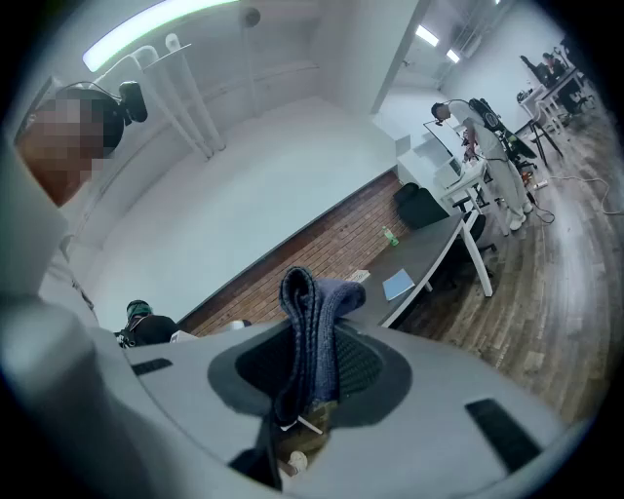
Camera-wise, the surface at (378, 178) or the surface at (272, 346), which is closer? the surface at (272, 346)
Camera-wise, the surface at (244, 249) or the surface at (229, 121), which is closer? the surface at (244, 249)
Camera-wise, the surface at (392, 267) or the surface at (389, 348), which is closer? the surface at (389, 348)
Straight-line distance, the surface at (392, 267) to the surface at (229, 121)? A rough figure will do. ~238 centimetres
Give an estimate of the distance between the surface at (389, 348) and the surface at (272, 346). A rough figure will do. ~6 centimetres
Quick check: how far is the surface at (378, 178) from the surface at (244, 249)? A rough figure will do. ~168 centimetres
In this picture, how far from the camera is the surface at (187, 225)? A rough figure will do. ~117 centimetres
